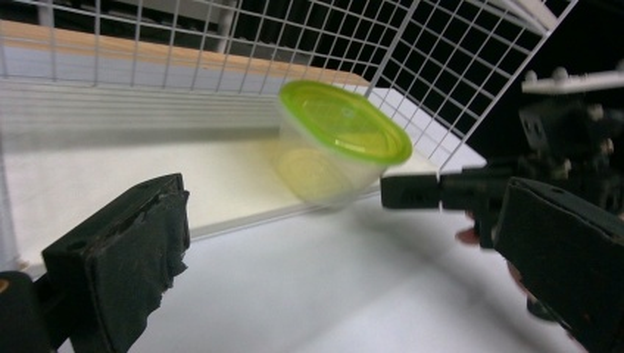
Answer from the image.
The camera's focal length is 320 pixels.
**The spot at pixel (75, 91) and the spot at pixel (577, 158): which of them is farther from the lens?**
spot at pixel (75, 91)

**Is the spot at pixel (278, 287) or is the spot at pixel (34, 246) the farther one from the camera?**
spot at pixel (278, 287)

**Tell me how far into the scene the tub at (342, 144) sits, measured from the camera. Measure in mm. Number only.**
207

